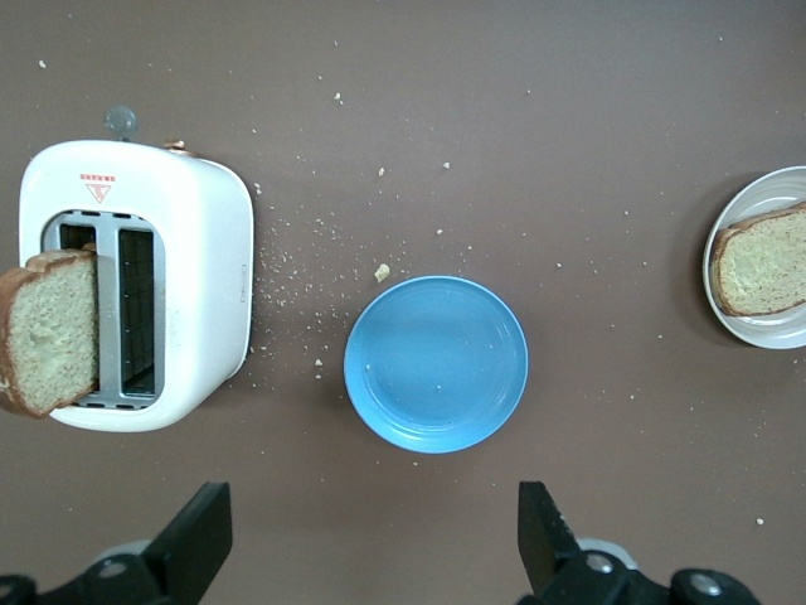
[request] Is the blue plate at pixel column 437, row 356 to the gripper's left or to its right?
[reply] right
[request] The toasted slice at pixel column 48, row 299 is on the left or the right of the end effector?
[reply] left
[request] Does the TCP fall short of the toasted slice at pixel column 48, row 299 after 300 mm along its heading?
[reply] nope
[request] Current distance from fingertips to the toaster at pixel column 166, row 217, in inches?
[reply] 11.0 in
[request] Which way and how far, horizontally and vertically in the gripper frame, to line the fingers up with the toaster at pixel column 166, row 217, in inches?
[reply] left by 6.5 in and up by 4.4 in
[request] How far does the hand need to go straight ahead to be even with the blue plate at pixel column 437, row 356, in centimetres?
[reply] 37.6 cm
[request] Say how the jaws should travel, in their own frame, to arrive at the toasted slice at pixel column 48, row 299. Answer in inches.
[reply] left by 9.0 in, up by 2.1 in and forward by 6.4 in
